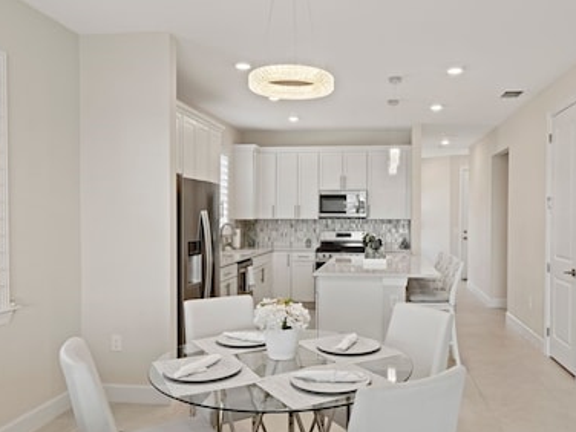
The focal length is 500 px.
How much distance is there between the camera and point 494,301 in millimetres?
7403

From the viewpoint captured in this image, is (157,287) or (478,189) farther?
(478,189)

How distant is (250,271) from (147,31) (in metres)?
3.23

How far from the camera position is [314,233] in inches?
306

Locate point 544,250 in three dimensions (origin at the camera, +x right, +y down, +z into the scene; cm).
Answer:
(259, 35, 484)

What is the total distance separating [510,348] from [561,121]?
237cm

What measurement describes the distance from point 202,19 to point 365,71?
5.30ft

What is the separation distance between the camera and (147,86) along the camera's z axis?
3.81 meters

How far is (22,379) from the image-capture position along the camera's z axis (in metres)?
3.34

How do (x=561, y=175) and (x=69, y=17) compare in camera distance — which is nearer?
(x=69, y=17)

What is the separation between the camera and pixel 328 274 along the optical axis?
4417 mm

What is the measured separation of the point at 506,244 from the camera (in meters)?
7.43

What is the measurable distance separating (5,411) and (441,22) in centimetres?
369

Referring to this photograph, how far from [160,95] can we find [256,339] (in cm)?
209

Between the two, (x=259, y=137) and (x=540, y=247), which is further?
(x=259, y=137)

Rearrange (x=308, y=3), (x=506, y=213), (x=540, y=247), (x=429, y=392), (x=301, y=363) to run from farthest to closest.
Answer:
(x=506, y=213)
(x=540, y=247)
(x=308, y=3)
(x=301, y=363)
(x=429, y=392)

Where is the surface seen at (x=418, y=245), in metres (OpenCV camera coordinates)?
(1.83, 0.42, 6.82)

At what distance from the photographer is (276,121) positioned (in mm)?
6990

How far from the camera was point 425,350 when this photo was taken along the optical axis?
2526 mm

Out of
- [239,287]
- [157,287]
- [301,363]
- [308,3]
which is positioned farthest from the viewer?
[239,287]

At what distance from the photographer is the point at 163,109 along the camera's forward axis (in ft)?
12.5

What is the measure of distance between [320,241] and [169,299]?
408 centimetres

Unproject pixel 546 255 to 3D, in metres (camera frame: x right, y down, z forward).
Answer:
(2.58, 0.39, 4.78)
